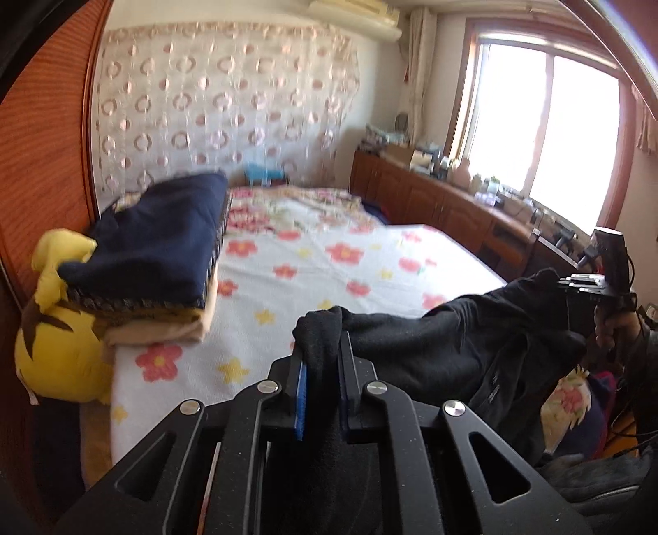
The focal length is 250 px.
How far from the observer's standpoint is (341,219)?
4.050 ft

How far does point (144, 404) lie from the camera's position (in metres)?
0.169

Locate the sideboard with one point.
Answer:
(444, 181)

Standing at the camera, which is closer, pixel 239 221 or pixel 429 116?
pixel 239 221

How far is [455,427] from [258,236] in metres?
0.443

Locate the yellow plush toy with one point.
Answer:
(57, 341)

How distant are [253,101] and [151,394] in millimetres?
2066

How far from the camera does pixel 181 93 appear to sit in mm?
1288

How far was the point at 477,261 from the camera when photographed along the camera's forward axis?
0.517 metres

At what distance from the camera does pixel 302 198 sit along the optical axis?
4.564 feet

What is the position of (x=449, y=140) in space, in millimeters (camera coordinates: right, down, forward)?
(1038, -1126, 1693)

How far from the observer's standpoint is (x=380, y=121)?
6.868 feet

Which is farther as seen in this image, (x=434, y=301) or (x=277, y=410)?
(x=434, y=301)

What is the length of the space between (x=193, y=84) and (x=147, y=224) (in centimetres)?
187.5

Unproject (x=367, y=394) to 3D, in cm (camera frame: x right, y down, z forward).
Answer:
(1.4, 3.6, 7.3)

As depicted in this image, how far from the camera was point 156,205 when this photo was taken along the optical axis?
0.885 feet

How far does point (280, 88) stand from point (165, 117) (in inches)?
36.26

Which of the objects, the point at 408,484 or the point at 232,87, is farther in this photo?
the point at 232,87

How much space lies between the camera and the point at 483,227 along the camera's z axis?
1.250m
